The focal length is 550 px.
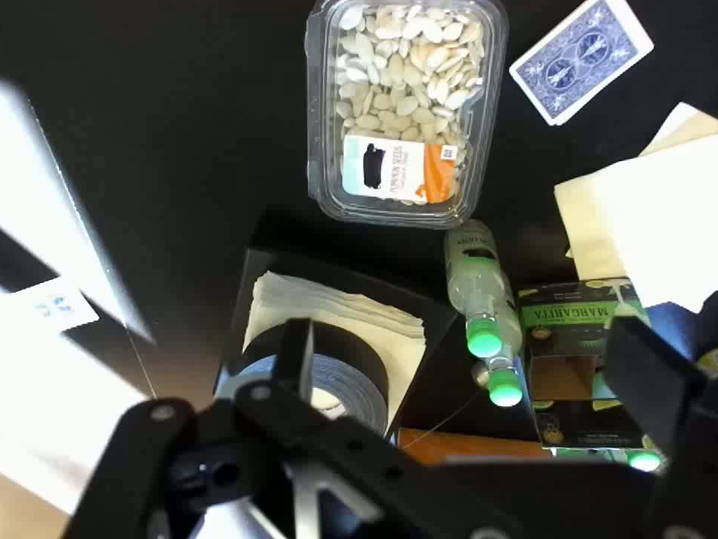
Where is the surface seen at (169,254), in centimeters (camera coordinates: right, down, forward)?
(-20.5, -1.6, 59.3)

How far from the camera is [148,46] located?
0.474 m

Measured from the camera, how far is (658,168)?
48.8cm

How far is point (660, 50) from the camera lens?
44.1cm

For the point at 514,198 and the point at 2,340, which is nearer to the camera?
the point at 514,198

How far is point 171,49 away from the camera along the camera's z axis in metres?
0.473

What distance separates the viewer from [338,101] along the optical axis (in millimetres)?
441

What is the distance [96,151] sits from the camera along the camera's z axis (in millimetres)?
533

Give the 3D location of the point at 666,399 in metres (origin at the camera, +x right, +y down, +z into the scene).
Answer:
(0.073, 0.031, 0.129)

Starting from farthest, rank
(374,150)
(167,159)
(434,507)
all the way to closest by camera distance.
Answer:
(167,159)
(374,150)
(434,507)

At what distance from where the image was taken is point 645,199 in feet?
1.658

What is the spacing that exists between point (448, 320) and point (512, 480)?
470mm

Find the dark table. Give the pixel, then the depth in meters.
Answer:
(199, 112), 0.502 meters

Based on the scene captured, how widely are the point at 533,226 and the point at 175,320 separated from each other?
41.3cm

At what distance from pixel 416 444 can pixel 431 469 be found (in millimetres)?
631

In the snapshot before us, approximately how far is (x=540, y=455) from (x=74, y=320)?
591 millimetres

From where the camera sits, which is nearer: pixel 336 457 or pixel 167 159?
pixel 336 457

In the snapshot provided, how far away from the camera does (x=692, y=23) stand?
16.84 inches
